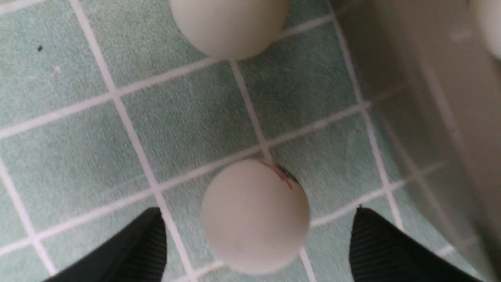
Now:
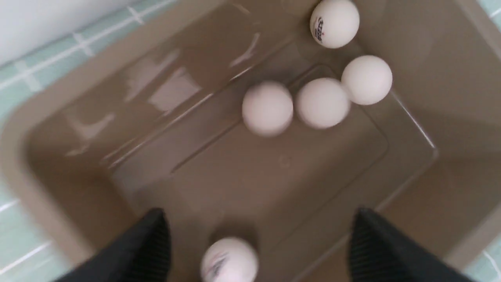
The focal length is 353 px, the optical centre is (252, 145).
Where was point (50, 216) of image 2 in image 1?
out of view
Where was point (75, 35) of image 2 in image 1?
out of view
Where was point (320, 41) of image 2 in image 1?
out of view
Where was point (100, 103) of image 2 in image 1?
out of view
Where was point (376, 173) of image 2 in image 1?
out of view
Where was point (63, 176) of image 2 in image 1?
out of view
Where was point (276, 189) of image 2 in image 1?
out of view
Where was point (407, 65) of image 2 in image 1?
out of view
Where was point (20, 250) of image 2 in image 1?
out of view
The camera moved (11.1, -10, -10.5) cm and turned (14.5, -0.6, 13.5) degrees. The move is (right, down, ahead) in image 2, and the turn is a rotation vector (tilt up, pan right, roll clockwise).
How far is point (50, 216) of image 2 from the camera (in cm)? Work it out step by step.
Same point in image 1: out of view, so can't triangulate
Depth by eye: about 17.9 cm
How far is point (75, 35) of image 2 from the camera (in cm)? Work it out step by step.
Same point in image 1: out of view, so can't triangulate
Depth by eye: about 28.2 cm
